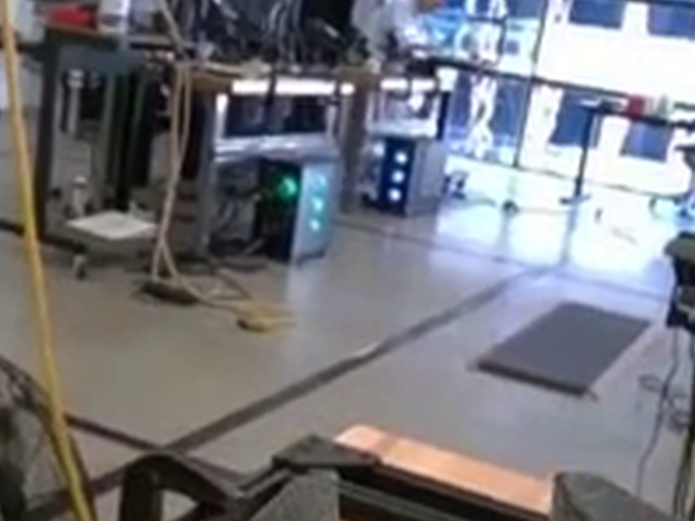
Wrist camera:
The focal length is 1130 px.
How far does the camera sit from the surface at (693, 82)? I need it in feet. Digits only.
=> 18.7
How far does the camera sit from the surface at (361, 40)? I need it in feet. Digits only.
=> 18.7
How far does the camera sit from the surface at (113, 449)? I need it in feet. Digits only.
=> 10.0
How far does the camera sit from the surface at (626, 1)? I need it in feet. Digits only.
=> 18.7
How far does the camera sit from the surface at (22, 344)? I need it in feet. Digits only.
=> 12.4
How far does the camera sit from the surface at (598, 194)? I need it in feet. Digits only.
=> 19.0
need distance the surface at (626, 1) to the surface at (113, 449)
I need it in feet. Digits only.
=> 12.4
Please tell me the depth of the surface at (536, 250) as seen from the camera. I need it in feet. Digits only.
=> 19.5
